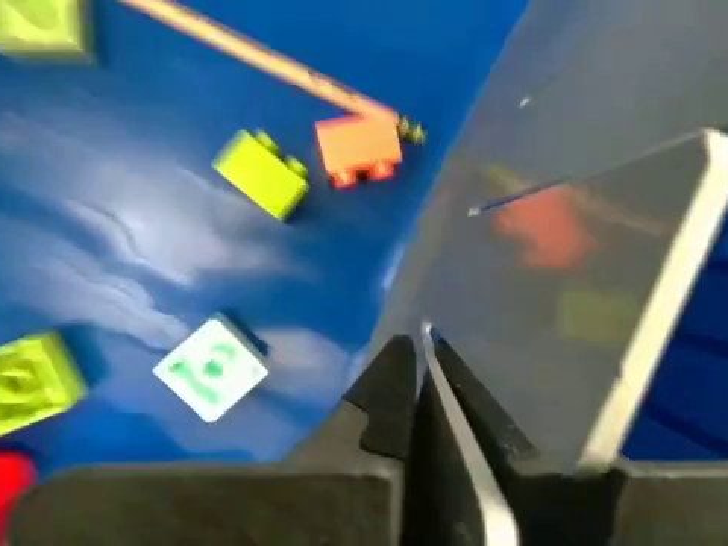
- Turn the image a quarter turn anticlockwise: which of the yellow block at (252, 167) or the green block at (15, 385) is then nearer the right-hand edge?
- The green block.
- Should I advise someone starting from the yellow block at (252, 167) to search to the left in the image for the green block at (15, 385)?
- Yes.
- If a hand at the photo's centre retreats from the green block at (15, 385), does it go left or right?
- Right.
